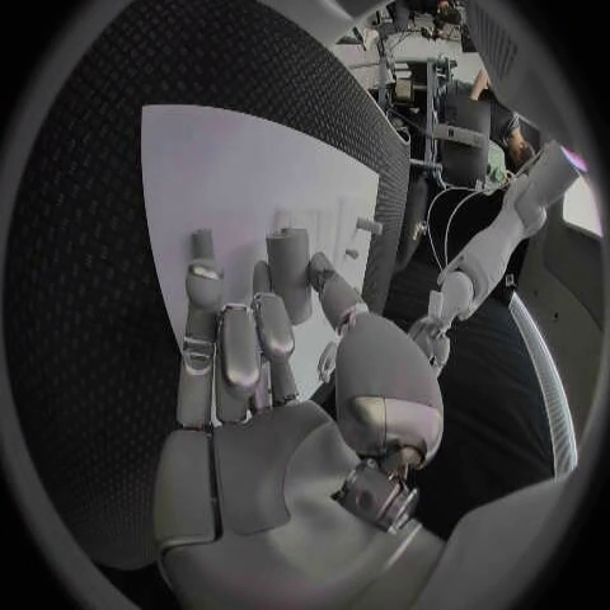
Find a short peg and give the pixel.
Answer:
(289,261)

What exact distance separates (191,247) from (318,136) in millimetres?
166

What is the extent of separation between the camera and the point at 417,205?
1047 millimetres

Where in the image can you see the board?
[230, 165]

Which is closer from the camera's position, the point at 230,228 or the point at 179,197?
the point at 179,197

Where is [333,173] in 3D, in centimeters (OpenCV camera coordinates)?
(4.1, -13.5, 19.8)

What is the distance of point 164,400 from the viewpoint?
11.6 cm

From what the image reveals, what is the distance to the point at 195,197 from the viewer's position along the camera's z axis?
0.10 m

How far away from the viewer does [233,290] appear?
145 mm

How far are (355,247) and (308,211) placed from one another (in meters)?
0.14

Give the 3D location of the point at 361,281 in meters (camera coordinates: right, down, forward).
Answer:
(0.139, -0.039, 0.385)

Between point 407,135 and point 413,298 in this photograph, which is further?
point 413,298

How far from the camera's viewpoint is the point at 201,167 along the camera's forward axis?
0.304 feet

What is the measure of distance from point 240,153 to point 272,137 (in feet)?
0.12

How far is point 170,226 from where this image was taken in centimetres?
9.0

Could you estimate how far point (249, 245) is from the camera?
14.5 cm

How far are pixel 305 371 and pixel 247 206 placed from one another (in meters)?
0.25

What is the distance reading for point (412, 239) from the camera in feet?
3.94

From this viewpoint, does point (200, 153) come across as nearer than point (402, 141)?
Yes
